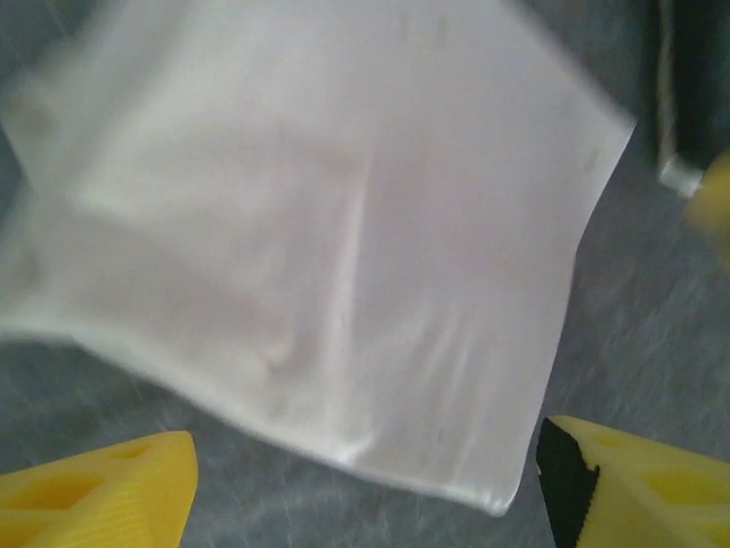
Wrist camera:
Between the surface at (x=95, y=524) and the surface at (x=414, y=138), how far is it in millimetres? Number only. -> 215
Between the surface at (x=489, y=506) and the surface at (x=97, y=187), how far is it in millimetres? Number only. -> 262
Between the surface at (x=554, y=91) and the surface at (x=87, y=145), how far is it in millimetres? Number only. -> 267
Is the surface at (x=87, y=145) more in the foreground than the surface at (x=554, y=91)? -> yes
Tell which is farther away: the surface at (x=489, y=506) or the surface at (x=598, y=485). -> surface at (x=489, y=506)
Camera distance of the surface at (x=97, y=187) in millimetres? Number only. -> 169
